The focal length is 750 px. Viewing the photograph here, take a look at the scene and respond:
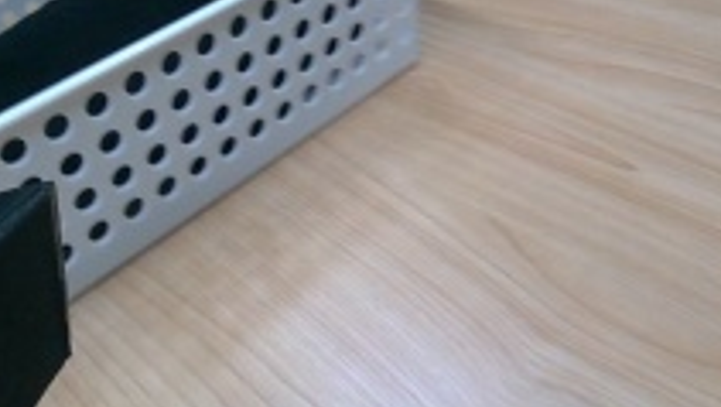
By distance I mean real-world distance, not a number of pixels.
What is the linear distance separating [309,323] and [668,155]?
6.19 inches

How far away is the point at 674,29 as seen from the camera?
0.37 meters

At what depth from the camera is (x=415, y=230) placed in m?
0.28

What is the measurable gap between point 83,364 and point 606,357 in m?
0.17

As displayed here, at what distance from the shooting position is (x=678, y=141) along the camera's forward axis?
0.997 ft

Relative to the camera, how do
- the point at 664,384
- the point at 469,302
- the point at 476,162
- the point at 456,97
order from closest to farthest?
the point at 664,384 → the point at 469,302 → the point at 476,162 → the point at 456,97

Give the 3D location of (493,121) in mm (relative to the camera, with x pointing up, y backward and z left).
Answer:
(35, -323, -57)

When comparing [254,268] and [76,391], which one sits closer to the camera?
[76,391]

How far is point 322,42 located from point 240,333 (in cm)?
12.3

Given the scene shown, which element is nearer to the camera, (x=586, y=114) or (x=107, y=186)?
(x=107, y=186)

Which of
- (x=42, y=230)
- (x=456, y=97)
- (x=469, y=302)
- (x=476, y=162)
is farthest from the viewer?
(x=456, y=97)

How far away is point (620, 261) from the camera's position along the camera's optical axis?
0.851 feet

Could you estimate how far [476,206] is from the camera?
28.6cm

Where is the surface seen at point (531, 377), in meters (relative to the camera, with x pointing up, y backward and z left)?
(-0.052, -0.228, -0.051)

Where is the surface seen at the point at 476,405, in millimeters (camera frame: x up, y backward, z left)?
(-59, -222, -34)

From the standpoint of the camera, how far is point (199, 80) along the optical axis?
261 mm

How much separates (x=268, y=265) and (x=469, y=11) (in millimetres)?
201

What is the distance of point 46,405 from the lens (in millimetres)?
234

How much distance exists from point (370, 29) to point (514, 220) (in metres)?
0.11

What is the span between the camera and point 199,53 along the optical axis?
10.77 inches

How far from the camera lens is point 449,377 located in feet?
0.75

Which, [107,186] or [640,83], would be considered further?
[640,83]

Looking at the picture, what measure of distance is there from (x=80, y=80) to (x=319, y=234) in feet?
0.34
